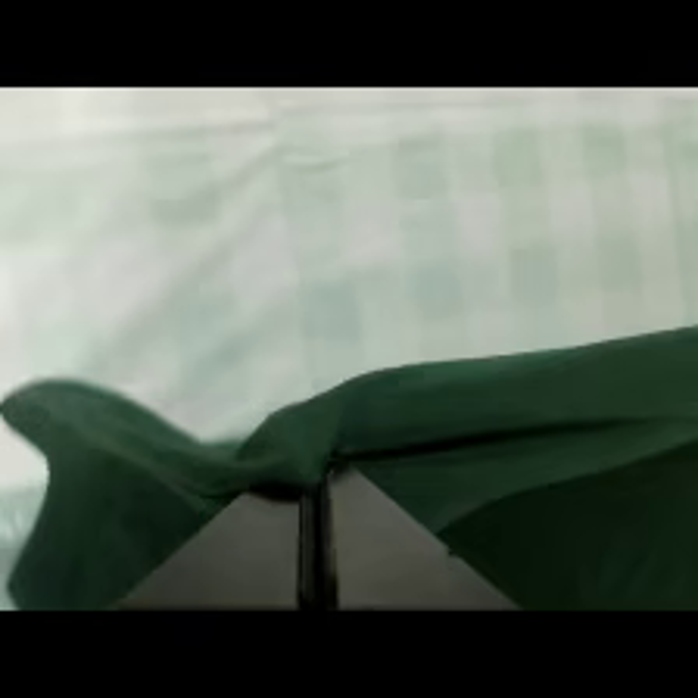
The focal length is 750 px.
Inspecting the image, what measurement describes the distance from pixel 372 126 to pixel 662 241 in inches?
9.74

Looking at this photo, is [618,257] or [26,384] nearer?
[26,384]

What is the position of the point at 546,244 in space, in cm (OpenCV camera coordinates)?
(15.3, -8.0, 51.6)

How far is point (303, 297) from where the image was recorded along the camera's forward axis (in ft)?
1.462

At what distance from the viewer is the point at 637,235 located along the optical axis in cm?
54.7

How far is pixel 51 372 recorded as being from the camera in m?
0.391

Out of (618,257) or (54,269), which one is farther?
(618,257)

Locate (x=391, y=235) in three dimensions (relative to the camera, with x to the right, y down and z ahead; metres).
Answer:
(0.041, -0.079, 0.468)

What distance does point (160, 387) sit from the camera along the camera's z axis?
413 millimetres

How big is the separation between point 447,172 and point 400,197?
3.9cm

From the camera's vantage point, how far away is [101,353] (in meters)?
0.401

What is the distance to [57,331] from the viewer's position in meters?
0.392

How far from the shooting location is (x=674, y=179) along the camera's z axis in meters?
0.561

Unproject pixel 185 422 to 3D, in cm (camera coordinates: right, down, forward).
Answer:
(-7.8, 3.4, 41.8)

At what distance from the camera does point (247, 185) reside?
0.432m

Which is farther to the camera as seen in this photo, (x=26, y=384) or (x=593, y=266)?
(x=593, y=266)

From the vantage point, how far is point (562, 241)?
20.51 inches

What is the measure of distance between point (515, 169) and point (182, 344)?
0.255 meters

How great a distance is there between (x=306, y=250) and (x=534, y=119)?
19.4 centimetres

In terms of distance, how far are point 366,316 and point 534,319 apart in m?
0.128

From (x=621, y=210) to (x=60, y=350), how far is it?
397mm
